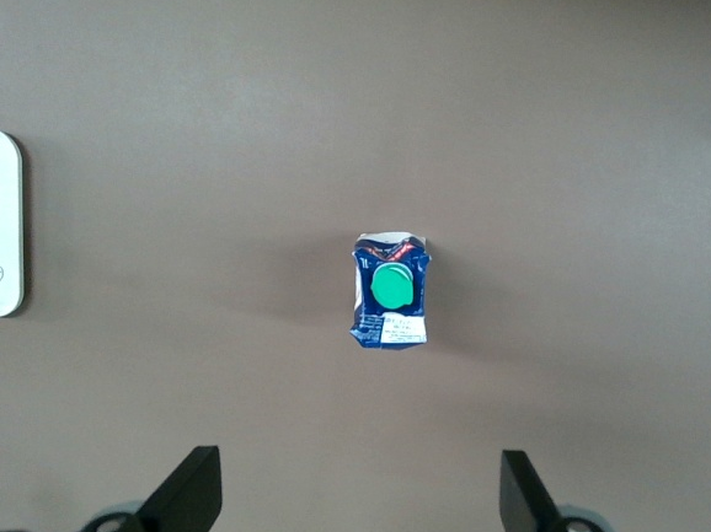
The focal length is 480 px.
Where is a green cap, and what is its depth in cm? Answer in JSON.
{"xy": [391, 279], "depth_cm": 35.5}
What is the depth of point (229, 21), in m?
0.515
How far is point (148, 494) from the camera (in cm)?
61.4
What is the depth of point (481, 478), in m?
0.596
